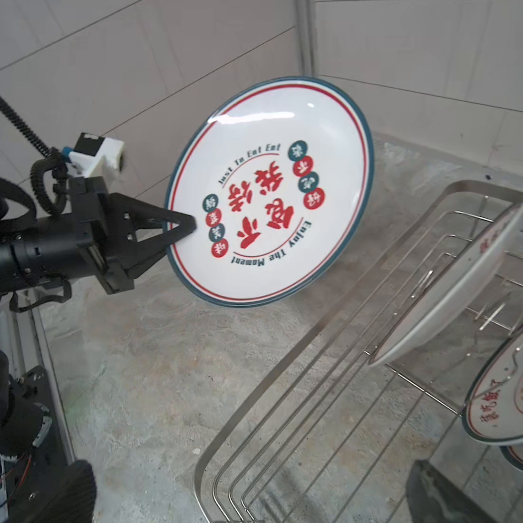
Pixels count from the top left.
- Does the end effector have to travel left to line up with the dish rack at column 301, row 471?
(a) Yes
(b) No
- b
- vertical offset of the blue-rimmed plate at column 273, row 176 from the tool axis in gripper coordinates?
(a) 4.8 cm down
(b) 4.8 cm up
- b
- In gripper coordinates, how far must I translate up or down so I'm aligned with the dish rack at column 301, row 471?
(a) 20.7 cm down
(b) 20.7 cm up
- a
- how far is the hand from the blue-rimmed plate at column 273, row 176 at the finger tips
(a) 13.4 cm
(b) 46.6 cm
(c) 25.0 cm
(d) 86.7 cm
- c
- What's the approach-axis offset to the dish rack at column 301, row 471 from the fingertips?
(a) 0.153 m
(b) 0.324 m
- a
